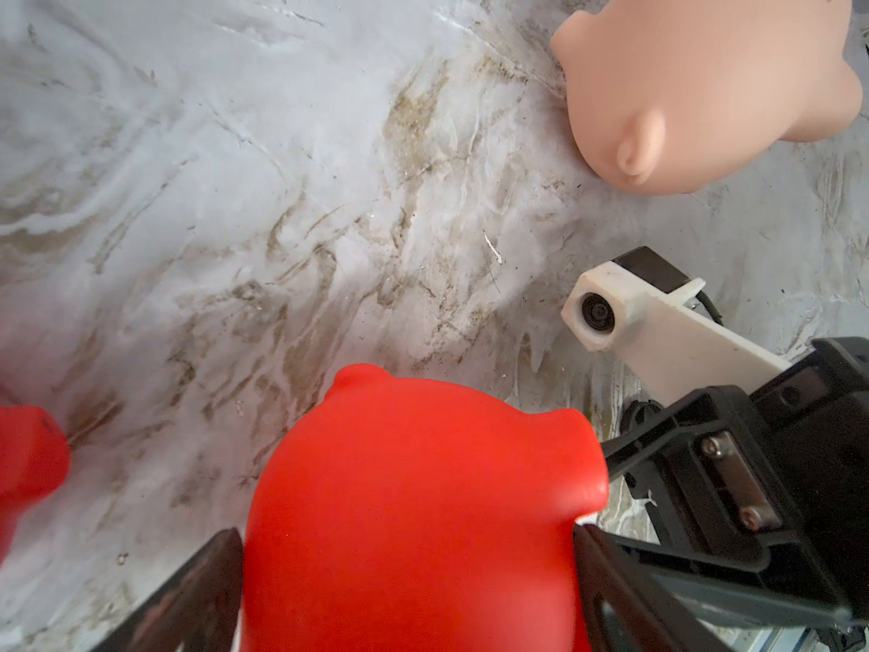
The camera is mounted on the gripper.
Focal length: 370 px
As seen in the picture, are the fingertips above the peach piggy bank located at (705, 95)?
no
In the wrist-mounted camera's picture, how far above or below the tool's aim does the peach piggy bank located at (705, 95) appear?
up 10.3 cm
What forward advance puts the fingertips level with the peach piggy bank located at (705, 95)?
roughly 11.2 cm
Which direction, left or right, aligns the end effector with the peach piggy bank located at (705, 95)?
right
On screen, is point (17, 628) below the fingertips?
yes
